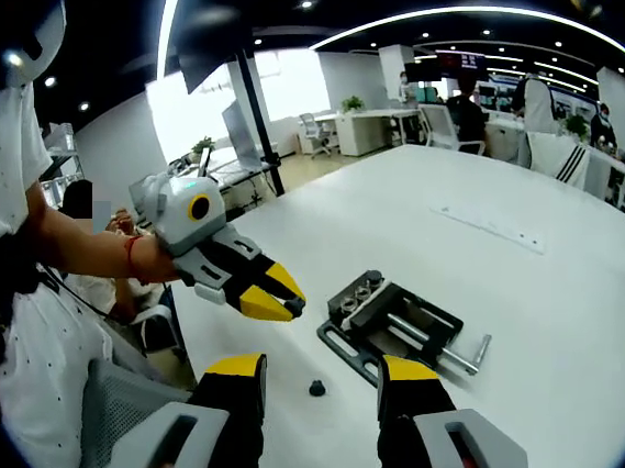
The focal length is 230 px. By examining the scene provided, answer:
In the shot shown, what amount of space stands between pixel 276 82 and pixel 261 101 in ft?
1.84

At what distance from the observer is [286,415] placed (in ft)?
0.67

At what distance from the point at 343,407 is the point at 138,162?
443.6 cm

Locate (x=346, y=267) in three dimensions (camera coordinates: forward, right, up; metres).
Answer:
(0.405, 0.060, -0.059)

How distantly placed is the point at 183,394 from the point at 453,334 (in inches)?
14.00

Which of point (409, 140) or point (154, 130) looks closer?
point (154, 130)

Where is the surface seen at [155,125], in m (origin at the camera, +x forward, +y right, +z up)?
(3.087, -2.746, 1.937)

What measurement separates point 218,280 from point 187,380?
1130 millimetres

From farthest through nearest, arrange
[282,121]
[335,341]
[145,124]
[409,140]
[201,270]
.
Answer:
1. [282,121]
2. [409,140]
3. [145,124]
4. [335,341]
5. [201,270]

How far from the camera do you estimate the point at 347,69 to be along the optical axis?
4747 millimetres

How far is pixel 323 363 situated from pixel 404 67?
443.9cm

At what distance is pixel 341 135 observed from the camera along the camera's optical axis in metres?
3.97

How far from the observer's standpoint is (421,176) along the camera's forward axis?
2.289 feet

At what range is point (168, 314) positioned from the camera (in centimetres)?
69.2

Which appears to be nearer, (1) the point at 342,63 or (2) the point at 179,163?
(2) the point at 179,163

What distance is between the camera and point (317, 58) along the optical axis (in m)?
4.32

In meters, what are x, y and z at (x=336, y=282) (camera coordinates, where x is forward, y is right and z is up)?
(0.377, 0.040, -0.081)

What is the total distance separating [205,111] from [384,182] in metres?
4.16

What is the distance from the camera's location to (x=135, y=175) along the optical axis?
3.11m

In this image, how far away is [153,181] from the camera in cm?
19.3

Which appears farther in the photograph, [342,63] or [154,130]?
[342,63]

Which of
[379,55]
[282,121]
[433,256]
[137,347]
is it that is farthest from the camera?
[379,55]

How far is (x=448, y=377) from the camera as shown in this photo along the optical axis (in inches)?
7.66
